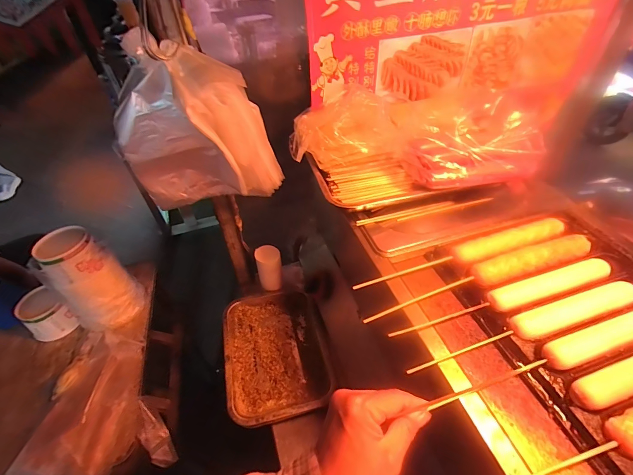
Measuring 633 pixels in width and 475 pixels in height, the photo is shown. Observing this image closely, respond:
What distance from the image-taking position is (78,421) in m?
0.557

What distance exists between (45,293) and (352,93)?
2.476 feet

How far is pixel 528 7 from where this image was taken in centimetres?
58.0

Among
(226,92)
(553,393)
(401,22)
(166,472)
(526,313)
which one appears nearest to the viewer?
(553,393)

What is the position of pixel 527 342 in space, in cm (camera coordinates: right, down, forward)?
(22.0, 10.9, 33.5)

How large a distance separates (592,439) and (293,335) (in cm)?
47.4

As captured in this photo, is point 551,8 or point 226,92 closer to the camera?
point 226,92

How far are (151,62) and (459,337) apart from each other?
486 millimetres

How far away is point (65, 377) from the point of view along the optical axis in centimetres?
60.7

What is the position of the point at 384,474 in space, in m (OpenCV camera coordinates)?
(0.053, 0.186, 0.252)

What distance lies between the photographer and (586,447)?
10.65 inches

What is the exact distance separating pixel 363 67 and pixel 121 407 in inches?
29.84

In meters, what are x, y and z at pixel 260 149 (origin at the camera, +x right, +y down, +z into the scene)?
(-0.076, -0.119, 0.433)

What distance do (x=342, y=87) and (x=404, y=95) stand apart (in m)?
0.137

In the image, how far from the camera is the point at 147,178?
1.556 feet

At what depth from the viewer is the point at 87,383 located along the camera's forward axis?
60.9 cm

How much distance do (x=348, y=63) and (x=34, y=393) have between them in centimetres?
86.2

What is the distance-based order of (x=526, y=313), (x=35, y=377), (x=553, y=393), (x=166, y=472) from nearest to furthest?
1. (x=553, y=393)
2. (x=526, y=313)
3. (x=35, y=377)
4. (x=166, y=472)

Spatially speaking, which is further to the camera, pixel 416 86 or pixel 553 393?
pixel 416 86

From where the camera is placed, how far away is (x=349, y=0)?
1.670ft

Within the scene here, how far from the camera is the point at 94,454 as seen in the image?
1.731 feet

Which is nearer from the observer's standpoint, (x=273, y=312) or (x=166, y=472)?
(x=273, y=312)

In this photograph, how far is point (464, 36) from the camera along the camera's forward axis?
58.5cm
